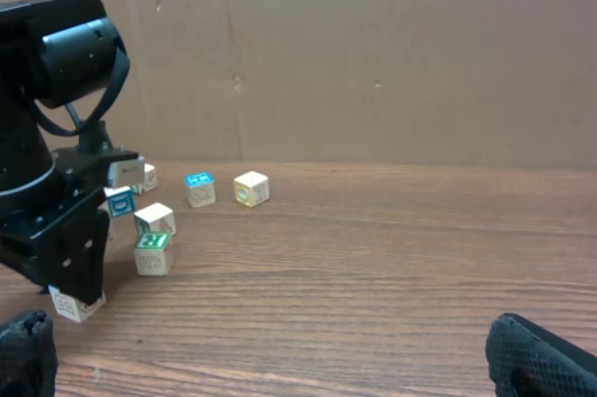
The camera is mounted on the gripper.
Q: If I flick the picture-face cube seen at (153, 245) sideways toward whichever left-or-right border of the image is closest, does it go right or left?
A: left
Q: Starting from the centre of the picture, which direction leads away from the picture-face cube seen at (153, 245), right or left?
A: right
